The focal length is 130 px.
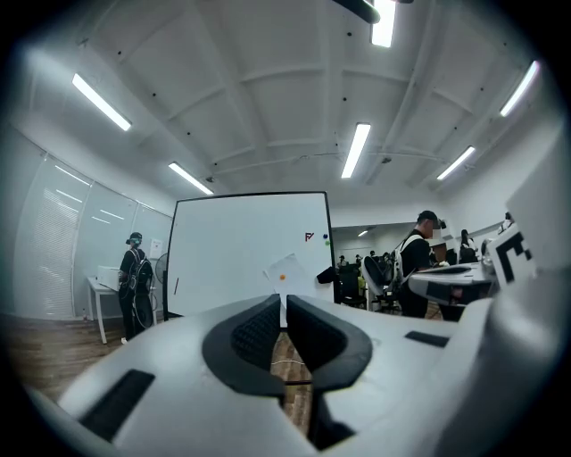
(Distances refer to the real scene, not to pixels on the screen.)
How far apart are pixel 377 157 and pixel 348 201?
5.596 feet

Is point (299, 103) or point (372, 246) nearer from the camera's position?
point (299, 103)

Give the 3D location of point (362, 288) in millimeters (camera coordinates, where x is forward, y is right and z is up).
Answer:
(2981, 1958, -1545)

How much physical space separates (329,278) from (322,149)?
3.351 metres

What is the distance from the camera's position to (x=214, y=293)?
0.787 metres

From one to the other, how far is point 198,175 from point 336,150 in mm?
4052

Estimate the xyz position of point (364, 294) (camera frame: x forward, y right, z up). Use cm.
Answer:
(296.5, 202.7, -172.5)

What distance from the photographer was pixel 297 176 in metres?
4.189

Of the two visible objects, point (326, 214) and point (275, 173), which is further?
point (275, 173)

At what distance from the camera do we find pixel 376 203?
159.13 inches

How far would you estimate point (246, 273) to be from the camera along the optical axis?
32.38 inches

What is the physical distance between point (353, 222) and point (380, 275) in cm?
313.9

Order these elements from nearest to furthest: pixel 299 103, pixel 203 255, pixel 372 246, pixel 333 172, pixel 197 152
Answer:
pixel 203 255, pixel 299 103, pixel 197 152, pixel 333 172, pixel 372 246

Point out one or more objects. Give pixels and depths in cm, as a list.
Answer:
- sheet (287,271): 82.1 cm

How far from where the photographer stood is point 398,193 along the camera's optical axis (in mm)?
3952

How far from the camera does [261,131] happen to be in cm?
266.4

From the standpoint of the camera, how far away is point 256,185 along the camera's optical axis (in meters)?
4.591

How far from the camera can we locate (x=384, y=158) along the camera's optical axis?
6.812ft
